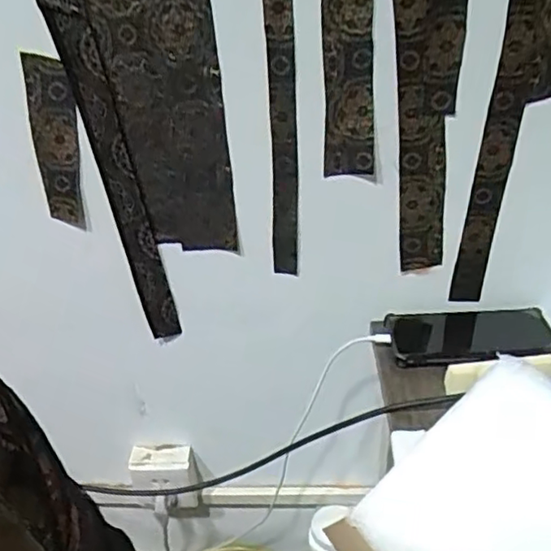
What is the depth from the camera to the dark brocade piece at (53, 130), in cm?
65.1
